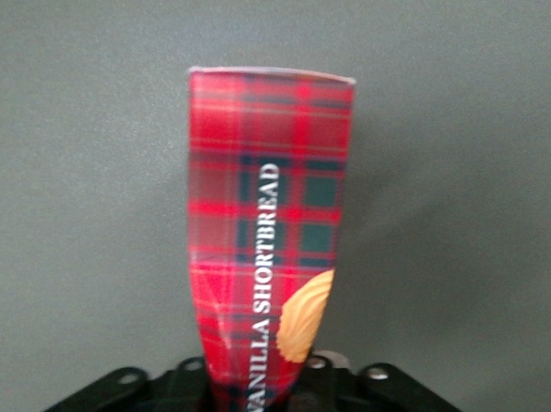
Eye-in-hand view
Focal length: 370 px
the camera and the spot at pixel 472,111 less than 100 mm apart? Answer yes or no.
No.
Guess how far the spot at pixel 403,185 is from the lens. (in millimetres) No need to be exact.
It's roughly 186 mm from the lens.
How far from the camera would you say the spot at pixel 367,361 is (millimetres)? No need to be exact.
Estimated at 203 mm.
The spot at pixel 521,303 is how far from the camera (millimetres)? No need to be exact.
It's 195 mm away.
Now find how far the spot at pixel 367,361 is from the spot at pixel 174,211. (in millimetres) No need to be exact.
It's about 136 mm.
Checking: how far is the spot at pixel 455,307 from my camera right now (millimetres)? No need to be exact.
Close to 196 mm.
